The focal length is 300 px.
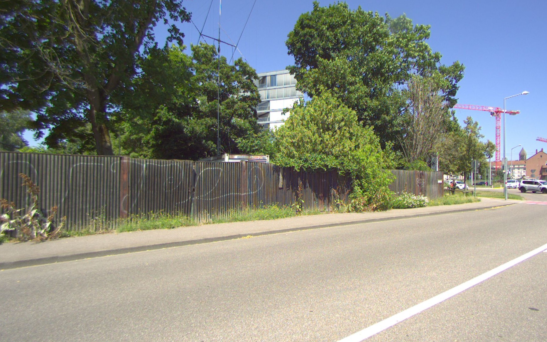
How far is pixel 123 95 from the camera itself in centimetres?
1514

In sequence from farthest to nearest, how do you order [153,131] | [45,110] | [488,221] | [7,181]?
1. [153,131]
2. [45,110]
3. [488,221]
4. [7,181]

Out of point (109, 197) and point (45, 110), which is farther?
point (45, 110)

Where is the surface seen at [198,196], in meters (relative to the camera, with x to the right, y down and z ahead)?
(-2.51, 0.82, 10.12)

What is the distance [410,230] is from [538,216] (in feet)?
24.5

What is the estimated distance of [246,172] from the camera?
446 inches

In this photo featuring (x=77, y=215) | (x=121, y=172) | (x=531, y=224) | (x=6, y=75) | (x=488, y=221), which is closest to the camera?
(x=77, y=215)

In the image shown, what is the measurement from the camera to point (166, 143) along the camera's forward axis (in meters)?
27.2

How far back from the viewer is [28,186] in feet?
24.1

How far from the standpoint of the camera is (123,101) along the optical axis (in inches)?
593

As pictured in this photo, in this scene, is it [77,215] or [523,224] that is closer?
[77,215]

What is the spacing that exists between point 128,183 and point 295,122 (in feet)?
34.0

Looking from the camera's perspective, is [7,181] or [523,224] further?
[523,224]

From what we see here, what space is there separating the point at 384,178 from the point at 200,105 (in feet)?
64.0

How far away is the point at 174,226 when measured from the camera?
9084 millimetres

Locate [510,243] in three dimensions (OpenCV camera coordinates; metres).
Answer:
(5.49, 1.63, 6.84)

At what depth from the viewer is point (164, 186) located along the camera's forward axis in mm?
9428

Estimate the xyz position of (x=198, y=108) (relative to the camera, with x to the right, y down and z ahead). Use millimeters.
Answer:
(-6843, -5514, 27710)

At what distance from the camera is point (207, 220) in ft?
32.6

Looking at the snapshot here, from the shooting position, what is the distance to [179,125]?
86.3 feet

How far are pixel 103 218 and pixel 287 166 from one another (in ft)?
21.9

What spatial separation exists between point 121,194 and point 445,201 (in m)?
18.0

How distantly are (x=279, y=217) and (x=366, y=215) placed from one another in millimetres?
3579
